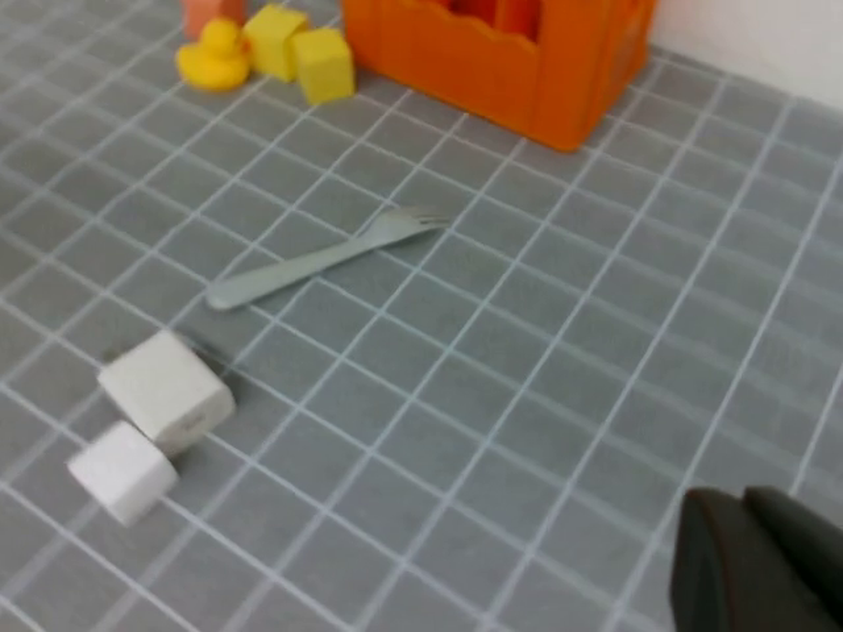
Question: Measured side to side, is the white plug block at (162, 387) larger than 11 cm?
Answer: no

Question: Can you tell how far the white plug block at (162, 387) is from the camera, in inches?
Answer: 16.3 in

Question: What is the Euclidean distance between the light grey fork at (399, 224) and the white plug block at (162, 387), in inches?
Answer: 7.2 in

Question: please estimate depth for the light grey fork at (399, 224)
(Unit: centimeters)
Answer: 51.0 cm

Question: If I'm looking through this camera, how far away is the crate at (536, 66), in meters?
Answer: 0.520 m

